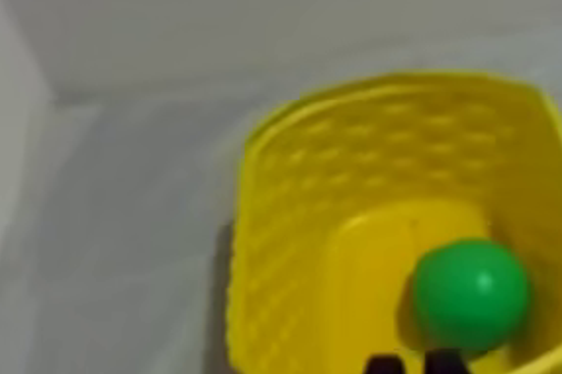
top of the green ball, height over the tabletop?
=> 59 mm
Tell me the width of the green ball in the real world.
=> 70 mm
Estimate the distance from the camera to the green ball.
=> 435 mm
